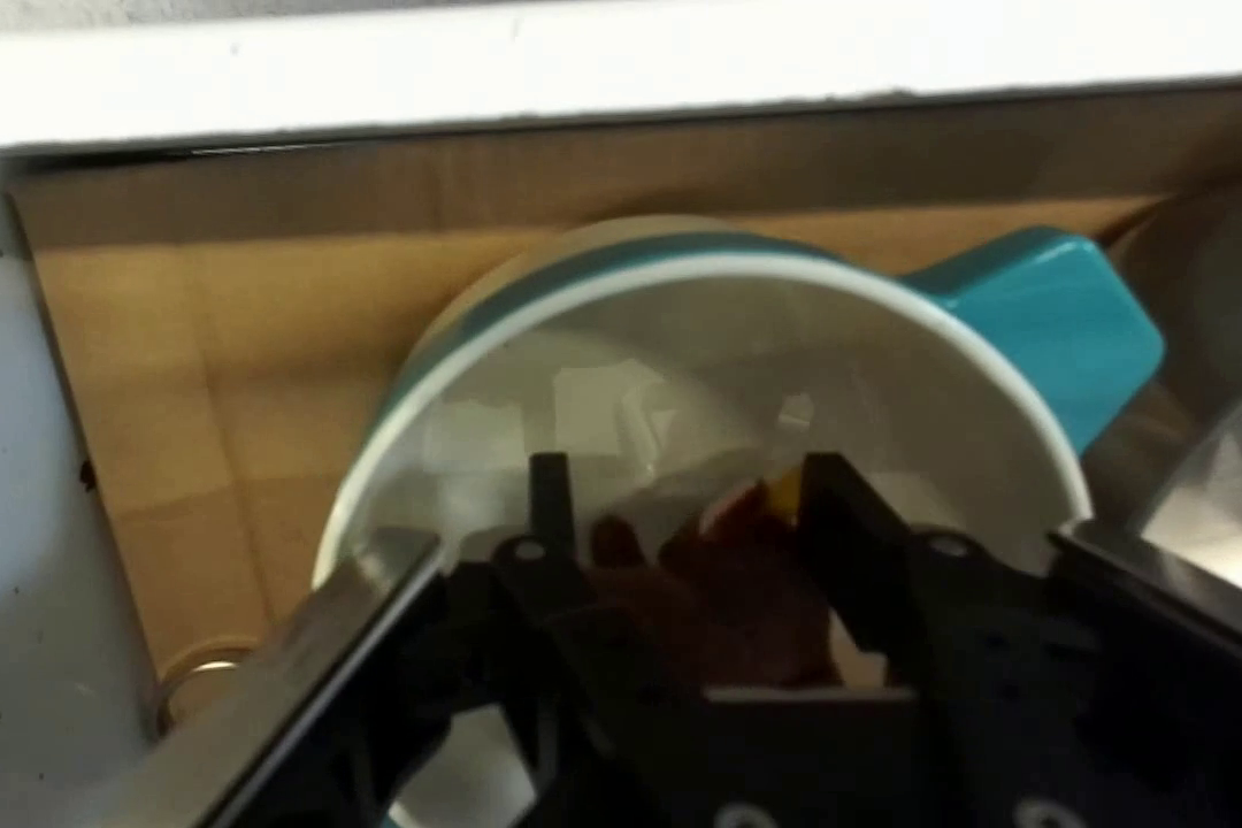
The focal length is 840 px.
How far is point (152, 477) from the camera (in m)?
0.189
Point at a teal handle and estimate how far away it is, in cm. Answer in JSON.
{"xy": [1049, 328], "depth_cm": 15.8}
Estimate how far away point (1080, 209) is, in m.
0.176
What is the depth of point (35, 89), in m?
0.096
